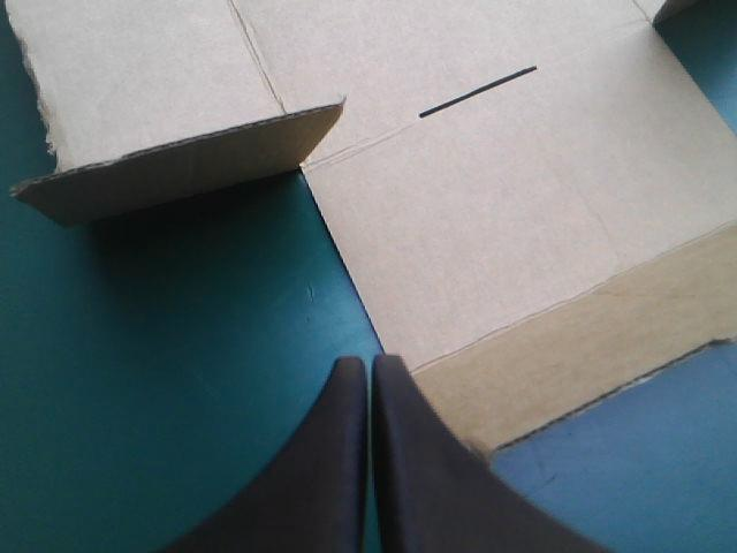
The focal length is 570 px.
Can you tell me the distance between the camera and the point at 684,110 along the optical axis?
0.268 meters

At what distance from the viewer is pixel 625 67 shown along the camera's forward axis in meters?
0.274

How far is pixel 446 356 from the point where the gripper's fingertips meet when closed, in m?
0.120

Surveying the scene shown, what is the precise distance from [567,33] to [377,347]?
178mm

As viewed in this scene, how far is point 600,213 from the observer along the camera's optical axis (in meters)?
0.252

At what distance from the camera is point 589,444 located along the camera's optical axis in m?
0.226

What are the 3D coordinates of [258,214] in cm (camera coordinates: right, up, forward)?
(-4.7, 1.5, 25.2)

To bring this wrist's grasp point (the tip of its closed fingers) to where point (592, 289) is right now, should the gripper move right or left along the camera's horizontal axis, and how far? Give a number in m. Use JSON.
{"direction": "right", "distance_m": 0.095}

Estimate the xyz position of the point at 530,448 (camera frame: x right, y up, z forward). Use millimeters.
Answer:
(65, -79, 226)

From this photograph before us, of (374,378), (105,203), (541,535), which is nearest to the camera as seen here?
(541,535)

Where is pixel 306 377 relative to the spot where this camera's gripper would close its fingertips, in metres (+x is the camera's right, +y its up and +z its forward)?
(-0.024, -0.020, 0.108)

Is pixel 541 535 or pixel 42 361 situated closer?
pixel 541 535

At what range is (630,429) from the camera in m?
0.228

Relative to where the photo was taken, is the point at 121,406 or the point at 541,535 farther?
the point at 121,406

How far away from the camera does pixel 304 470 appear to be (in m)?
0.076

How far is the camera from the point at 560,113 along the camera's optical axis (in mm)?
267

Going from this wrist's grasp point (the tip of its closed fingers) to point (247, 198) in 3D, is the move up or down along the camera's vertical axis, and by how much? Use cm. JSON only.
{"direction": "up", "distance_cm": 5.4}

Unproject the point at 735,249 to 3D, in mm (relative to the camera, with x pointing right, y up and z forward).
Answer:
(158, -1, 246)

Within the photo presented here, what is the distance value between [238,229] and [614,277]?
162mm

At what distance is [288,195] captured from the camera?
255 millimetres

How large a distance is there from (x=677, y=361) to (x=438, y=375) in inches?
3.84

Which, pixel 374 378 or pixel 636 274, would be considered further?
pixel 636 274

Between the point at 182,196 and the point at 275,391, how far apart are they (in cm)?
9.3

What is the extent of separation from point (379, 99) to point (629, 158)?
11.7cm

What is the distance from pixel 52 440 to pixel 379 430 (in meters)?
0.183

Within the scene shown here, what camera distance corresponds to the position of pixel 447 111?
270 millimetres

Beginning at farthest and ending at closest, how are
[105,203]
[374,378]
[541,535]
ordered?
[105,203] > [374,378] > [541,535]
